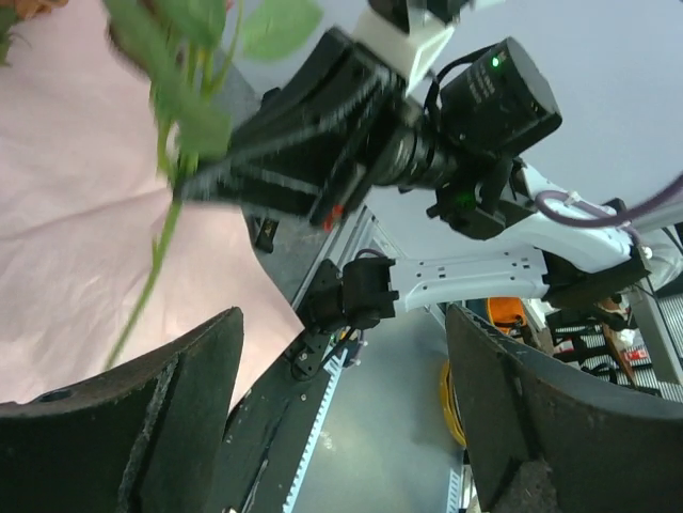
Work out how far the spot at pixel 204,134 is from the camera's viewpoint. (in millimeters)
Answer:
202 mm
How far does the spot at pixel 607,289 lie from the point of view of this shot in millimeters?
Answer:
449 mm
I'm trying to tell which is farther from the camera, the spot at pixel 152,47 or the spot at pixel 561,97.
Answer:
the spot at pixel 561,97
